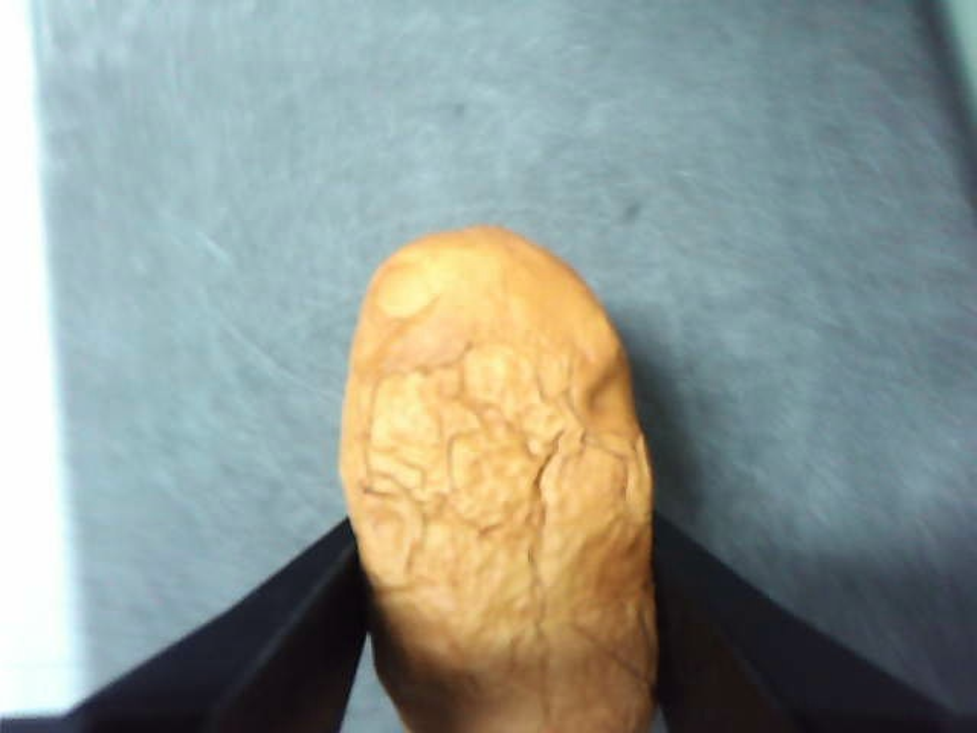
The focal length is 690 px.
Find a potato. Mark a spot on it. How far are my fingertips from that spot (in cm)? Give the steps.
Where the fingertips would meet: at (506, 529), depth ≈ 12.3 cm
Potato: at (493, 457), depth ≈ 10.1 cm
Ahead = object depth - fingertip depth = 10.1 - 12.3 = -2.2 cm
Right of the fingertips ≈ -0.2 cm
Down from the fingertips ≈ -1.6 cm
Total distance = √(ahead² + right² + down²) = √((-2.2)² + (-0.2)² + (-1.6)²) = 2.7 cm
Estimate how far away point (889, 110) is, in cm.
16.2
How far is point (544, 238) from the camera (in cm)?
16.3
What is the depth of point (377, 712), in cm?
14.8
